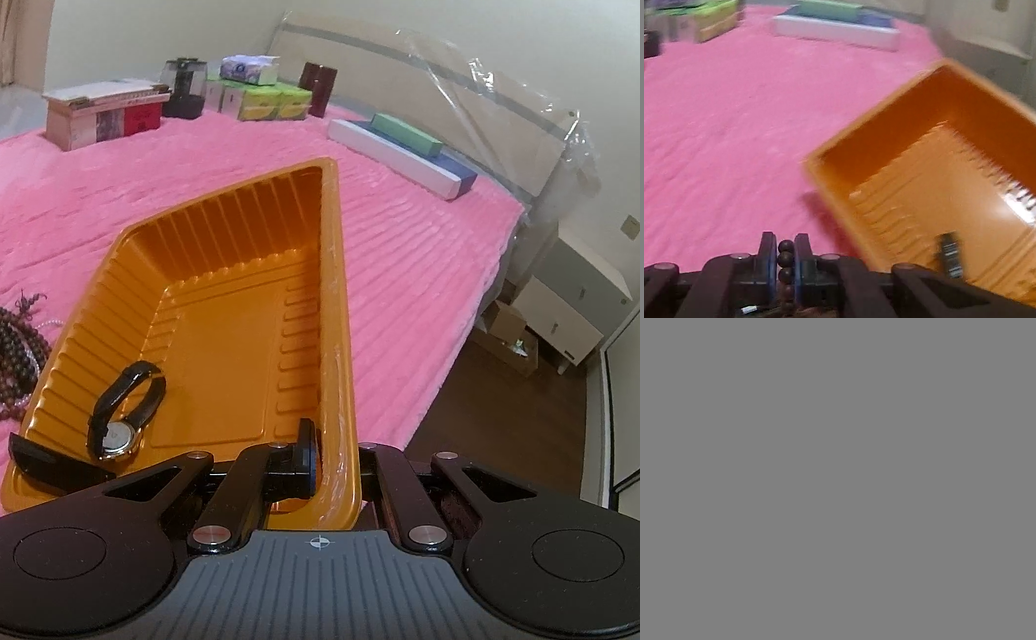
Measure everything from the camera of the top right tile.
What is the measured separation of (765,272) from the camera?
0.331 ft

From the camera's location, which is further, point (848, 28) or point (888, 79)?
point (848, 28)

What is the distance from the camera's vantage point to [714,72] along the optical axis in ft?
2.118

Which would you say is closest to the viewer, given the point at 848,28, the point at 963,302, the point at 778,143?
the point at 963,302

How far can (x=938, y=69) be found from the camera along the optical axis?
0.367 metres

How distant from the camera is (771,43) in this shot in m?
0.846

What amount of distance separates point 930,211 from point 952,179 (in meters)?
0.044

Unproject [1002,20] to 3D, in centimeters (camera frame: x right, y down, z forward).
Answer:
(91.4, -74.1, 166.0)

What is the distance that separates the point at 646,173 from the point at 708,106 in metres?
0.190

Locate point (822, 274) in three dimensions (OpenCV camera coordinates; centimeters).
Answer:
(-0.5, 3.6, 10.3)

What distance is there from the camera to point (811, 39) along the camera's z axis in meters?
0.914

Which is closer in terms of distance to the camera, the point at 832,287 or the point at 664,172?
the point at 832,287

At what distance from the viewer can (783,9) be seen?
127.0 cm

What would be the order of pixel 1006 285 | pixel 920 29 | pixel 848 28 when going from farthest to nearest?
pixel 920 29 → pixel 848 28 → pixel 1006 285

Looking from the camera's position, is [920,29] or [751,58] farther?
[920,29]

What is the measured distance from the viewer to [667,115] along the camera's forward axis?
18.97 inches

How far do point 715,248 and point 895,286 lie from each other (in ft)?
0.793

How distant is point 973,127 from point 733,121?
32.7cm

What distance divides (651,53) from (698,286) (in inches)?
31.27

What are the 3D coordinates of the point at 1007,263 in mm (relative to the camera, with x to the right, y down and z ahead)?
(156, 94, 284)

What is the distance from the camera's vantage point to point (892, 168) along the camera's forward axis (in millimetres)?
391

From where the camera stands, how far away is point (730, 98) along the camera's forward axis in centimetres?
55.3

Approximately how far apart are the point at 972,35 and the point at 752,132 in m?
1.524
